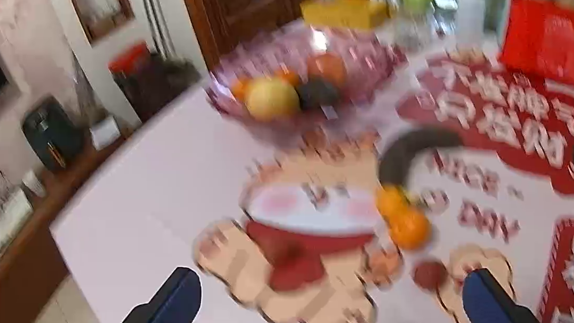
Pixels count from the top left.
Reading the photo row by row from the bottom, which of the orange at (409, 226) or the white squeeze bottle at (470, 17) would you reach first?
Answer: the orange
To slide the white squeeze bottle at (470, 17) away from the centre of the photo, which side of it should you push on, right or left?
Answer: left
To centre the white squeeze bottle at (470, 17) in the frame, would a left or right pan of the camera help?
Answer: right
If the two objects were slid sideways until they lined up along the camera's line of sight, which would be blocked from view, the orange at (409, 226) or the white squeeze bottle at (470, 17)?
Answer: the white squeeze bottle
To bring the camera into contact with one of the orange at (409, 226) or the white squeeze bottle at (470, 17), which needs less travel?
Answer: the orange
